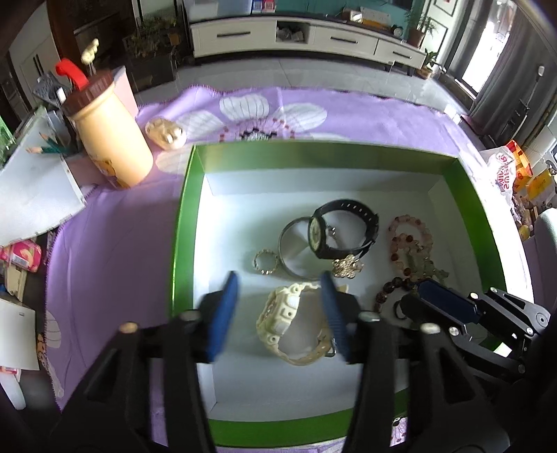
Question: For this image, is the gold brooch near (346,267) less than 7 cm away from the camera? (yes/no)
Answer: no

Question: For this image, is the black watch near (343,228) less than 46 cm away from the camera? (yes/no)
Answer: yes

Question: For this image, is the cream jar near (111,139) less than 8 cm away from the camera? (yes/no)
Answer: no

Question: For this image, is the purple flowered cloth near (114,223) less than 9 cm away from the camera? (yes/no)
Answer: no

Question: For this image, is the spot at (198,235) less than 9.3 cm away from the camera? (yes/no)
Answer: no

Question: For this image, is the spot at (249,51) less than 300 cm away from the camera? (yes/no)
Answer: yes

